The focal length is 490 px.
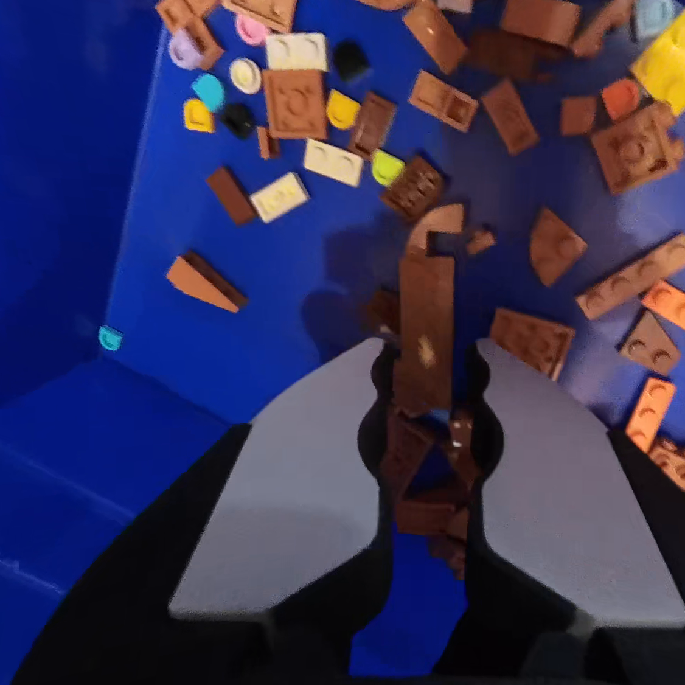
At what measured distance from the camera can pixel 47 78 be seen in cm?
13.5

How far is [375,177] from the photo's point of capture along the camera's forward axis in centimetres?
14.2

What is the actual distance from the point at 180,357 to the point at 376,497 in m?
0.136

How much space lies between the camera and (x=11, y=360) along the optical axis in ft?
0.573

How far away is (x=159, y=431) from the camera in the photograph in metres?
0.191

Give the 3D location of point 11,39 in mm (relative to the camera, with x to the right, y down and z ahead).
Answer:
(-67, -63, 124)

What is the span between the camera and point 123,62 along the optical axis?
0.148m

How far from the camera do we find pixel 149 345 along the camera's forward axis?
0.200 meters

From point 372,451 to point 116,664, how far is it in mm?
53

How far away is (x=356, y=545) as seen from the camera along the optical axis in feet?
0.230

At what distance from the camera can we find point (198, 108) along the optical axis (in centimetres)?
15.5

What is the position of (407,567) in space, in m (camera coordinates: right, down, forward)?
(0.027, 0.088, 0.181)

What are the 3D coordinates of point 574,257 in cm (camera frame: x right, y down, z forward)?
(6.6, -2.3, 13.0)

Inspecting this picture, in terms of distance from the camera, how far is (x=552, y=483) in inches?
3.00
